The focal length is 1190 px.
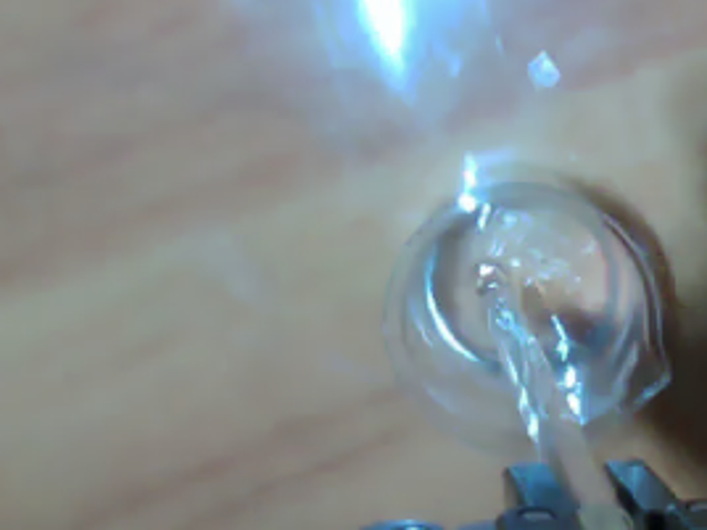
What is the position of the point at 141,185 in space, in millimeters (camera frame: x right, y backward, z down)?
(-73, -412, -27)

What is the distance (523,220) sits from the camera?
392 mm

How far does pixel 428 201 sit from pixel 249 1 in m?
0.090

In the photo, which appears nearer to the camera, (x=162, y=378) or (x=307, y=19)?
(x=307, y=19)

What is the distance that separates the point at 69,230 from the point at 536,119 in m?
0.166

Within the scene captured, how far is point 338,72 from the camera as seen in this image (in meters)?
0.395

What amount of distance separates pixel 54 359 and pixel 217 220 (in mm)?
79

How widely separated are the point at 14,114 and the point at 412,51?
0.460ft

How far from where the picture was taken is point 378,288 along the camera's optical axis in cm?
40.6

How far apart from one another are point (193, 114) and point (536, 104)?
0.380 ft

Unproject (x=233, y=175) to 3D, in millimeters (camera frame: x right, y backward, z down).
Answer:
(-41, -406, -31)

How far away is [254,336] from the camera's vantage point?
41.5 centimetres

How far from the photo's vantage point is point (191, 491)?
42.9 centimetres

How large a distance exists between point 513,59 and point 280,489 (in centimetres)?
17.0

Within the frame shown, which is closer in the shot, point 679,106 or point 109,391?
point 679,106

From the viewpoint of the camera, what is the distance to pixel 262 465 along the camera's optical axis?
42.3 centimetres

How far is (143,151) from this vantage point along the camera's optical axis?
1.344ft

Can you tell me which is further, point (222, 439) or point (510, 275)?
point (222, 439)

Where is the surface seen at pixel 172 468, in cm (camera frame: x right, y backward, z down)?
(-6.4, -42.8, 7.2)

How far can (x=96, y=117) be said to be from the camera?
0.410 metres

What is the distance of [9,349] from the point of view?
430 millimetres
